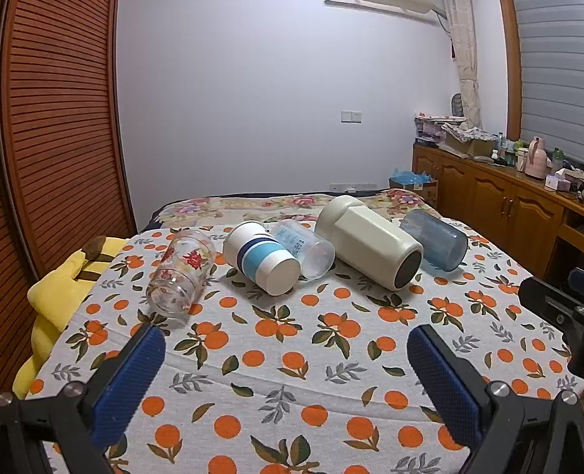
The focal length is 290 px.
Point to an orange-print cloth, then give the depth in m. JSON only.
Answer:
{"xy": [290, 355], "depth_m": 0.254}

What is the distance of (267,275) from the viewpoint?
314mm

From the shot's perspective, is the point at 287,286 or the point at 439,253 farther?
the point at 439,253

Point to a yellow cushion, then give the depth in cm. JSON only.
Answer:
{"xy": [54, 289], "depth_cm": 41.8}

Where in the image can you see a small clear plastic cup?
(305,247)

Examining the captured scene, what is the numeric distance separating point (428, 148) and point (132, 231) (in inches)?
84.55

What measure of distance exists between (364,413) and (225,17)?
7.861ft

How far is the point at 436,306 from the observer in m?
0.31

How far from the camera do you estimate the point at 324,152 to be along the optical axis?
88.66 inches

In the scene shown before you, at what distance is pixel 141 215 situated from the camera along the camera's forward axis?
2240 millimetres

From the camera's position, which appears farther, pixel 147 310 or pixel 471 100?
pixel 471 100

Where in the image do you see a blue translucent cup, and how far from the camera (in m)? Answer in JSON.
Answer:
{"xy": [434, 244], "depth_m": 0.378}

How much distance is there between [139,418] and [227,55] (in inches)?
89.02

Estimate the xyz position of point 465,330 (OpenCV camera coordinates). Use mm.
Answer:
(194, 103, 270)

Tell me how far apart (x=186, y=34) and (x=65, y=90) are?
1465 mm

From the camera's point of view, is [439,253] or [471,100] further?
[471,100]

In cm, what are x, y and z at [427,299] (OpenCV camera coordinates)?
(16.8, 7.7, 32.7)

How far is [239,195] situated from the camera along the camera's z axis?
159.6 cm

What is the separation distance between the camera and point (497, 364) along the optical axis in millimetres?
219

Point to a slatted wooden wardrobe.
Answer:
(6,142)

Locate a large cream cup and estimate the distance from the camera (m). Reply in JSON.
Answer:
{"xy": [371, 247], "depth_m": 0.334}

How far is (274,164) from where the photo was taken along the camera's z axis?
2.24 metres

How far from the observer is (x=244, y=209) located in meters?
1.38
